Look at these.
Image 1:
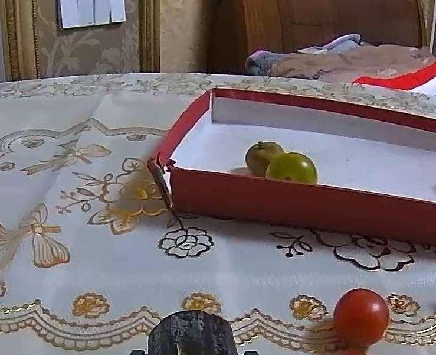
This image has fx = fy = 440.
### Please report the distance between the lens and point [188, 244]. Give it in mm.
252

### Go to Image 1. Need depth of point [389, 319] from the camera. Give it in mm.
185

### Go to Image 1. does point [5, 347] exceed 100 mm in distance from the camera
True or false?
true

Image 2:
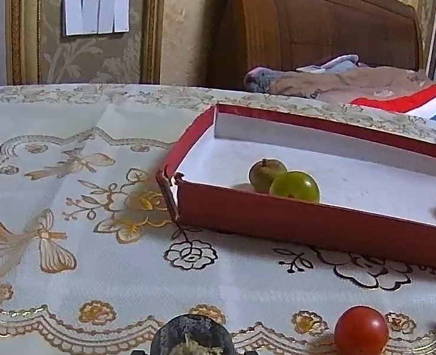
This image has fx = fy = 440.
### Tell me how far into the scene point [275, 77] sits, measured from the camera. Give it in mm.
1246

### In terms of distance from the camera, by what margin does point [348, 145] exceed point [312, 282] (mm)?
193

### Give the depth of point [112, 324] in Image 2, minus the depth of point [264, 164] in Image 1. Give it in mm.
-125

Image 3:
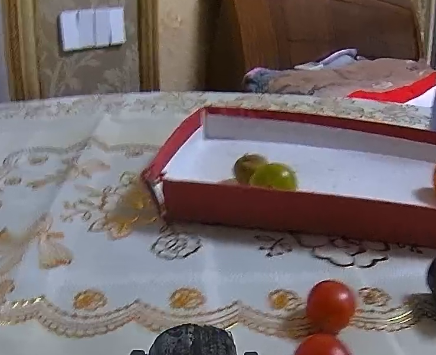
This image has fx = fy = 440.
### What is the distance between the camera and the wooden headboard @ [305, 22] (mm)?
1547

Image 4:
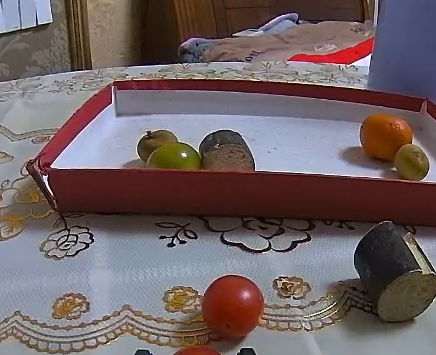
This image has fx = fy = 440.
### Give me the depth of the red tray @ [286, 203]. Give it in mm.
260

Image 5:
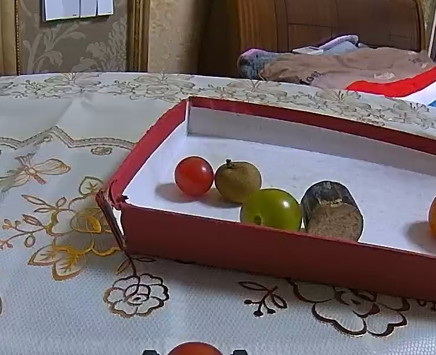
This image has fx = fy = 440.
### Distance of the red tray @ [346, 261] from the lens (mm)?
216

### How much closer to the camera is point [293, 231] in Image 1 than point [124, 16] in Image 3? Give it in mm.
774

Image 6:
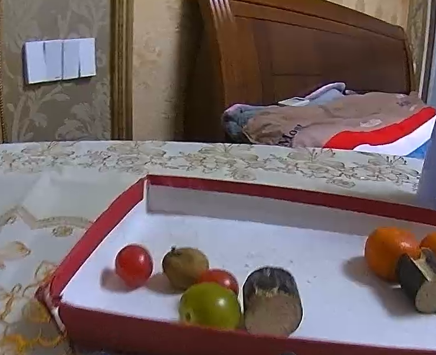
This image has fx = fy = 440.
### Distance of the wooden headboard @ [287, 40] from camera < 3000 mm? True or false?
true

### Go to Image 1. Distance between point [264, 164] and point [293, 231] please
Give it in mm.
66

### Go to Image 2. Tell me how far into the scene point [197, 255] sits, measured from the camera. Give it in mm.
259

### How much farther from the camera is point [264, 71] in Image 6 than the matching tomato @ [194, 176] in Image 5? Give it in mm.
1090

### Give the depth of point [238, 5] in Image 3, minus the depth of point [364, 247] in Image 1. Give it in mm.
990

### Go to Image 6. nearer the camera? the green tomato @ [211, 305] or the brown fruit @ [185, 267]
green tomato

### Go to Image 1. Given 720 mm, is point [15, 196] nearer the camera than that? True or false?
true

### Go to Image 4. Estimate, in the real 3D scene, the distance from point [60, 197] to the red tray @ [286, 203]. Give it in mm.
135

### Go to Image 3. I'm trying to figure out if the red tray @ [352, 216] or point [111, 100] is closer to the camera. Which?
red tray @ [352, 216]

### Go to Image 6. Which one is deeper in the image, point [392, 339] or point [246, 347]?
point [392, 339]

